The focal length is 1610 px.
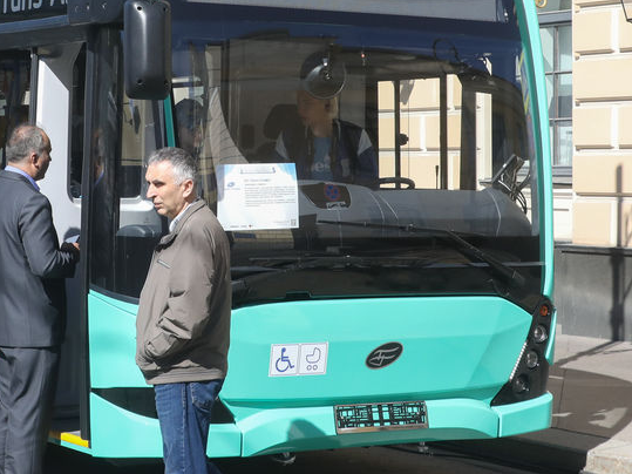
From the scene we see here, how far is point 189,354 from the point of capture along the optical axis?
19.9 ft

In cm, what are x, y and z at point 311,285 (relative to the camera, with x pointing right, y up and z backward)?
(-2, -21, -703)

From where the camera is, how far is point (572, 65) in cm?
1506

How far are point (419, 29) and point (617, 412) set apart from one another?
3600 millimetres

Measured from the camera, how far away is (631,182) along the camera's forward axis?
14.3 metres

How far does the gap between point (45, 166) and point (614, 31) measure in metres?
8.12

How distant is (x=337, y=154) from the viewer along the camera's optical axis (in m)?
7.16

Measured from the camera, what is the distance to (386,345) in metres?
7.27

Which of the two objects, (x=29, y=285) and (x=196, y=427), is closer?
(x=196, y=427)

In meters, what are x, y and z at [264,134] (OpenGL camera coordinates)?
(-0.22, 0.44, -6.93)

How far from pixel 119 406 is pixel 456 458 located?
3.04m

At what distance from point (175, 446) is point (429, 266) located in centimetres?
176

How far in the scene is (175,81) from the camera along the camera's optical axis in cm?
679

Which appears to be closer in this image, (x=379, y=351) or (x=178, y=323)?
(x=178, y=323)

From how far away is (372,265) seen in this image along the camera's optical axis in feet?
23.6

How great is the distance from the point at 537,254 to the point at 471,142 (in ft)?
2.08

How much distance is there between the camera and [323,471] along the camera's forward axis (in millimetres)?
9005

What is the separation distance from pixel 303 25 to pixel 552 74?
8576 millimetres

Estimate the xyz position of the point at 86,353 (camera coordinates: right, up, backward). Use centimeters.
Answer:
(-103, -53, -722)

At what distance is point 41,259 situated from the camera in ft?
23.4
